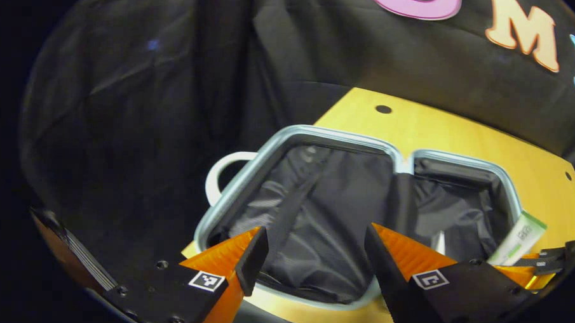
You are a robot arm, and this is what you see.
- What is the depth value of pixel (315, 289)? Use cm. Number only.
= 18.5
- Q: distance between pixel (363, 130) and pixel (188, 177)? Use cm. Number only.
= 56.2
- How far from pixel (241, 225) is pixel (327, 91)? Use cm. Number only.
= 67.5
